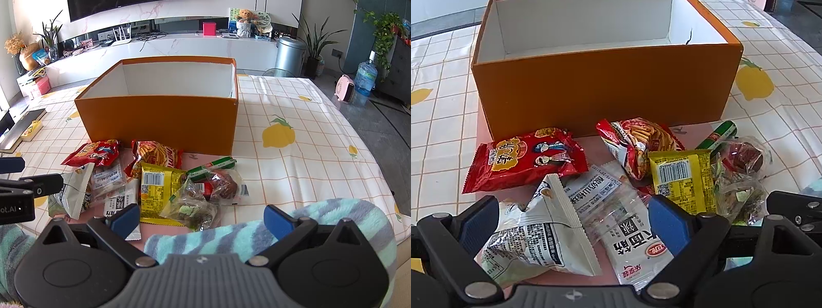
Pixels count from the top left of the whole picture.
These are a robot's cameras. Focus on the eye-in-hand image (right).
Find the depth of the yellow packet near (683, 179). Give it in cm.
28.0cm.
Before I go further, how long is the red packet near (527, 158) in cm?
12.3cm.
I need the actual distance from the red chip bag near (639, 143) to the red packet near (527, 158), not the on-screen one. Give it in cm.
11.0cm.
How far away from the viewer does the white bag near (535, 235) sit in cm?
21.4cm.
